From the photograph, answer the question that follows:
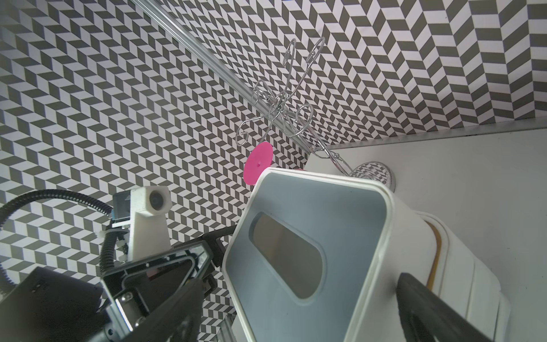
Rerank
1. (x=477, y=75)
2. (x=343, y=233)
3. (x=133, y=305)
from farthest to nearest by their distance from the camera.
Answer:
(x=477, y=75)
(x=133, y=305)
(x=343, y=233)

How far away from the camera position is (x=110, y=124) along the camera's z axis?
516mm

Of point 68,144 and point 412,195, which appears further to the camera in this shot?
point 68,144

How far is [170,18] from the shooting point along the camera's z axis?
56.1 cm

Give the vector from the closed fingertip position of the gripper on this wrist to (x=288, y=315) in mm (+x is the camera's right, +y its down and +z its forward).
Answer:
(-1, 25, 18)

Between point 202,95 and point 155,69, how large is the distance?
13.8cm

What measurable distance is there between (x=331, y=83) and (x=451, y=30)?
240mm

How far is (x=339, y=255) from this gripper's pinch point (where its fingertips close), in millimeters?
32

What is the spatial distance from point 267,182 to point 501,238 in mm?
373

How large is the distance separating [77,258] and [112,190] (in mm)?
177

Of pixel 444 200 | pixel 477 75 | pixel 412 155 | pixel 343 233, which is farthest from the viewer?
pixel 412 155

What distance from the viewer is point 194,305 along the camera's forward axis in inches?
3.64

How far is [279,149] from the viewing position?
791 millimetres

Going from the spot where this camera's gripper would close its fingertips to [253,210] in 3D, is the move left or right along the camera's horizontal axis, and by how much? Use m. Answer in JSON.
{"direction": "left", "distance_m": 0.033}

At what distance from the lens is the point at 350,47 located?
382 millimetres

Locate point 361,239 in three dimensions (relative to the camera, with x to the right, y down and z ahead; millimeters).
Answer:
(41, 31, 99)

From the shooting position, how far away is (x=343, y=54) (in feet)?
1.319

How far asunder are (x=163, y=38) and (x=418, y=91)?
2.287ft

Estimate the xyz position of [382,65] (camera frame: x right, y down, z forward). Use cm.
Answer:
(20.1, -20.6, 38.5)

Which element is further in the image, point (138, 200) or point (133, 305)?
point (138, 200)

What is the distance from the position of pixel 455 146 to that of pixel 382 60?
0.230m

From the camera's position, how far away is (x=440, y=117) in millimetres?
411

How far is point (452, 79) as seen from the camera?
0.340 metres

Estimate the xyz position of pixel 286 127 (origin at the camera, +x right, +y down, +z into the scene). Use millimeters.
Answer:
(18, -186, 784)

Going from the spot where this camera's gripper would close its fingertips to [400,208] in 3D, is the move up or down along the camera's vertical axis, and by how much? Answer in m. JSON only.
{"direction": "up", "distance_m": 0.036}

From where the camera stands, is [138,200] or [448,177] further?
[448,177]

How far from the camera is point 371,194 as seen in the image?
0.102 meters
